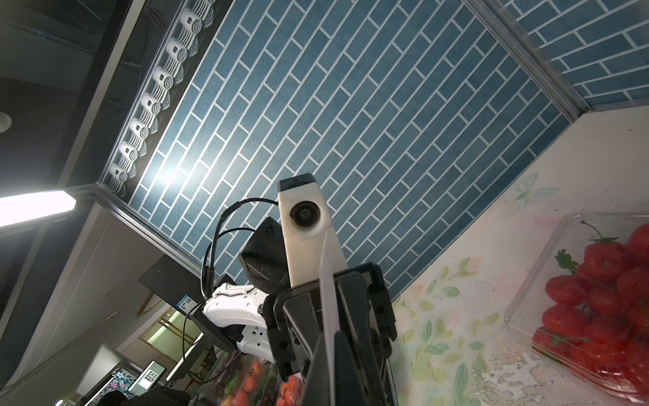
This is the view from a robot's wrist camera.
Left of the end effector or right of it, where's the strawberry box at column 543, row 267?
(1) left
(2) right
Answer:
(2) right
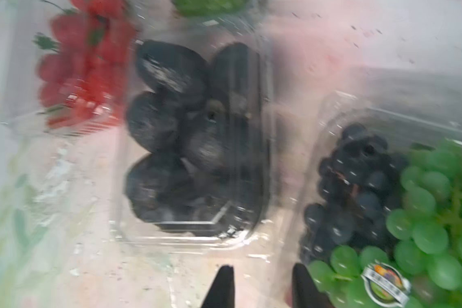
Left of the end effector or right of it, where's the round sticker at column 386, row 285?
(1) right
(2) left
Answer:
(1) right
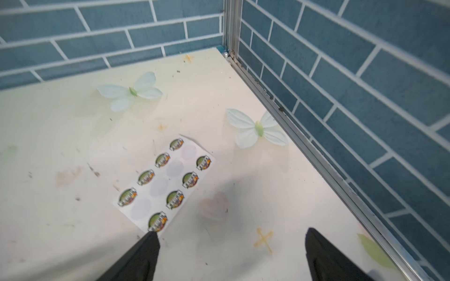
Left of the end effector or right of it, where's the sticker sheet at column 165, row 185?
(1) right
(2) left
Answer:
(2) left
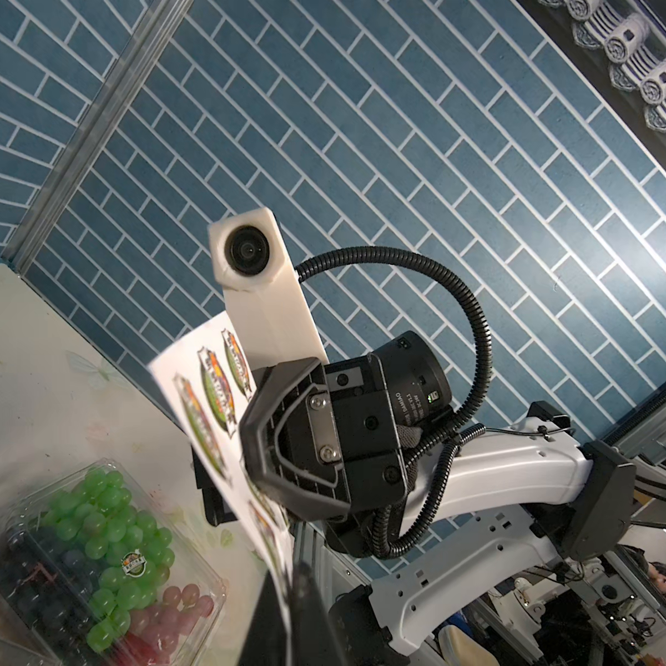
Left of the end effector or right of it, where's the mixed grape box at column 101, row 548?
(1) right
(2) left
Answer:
(2) left
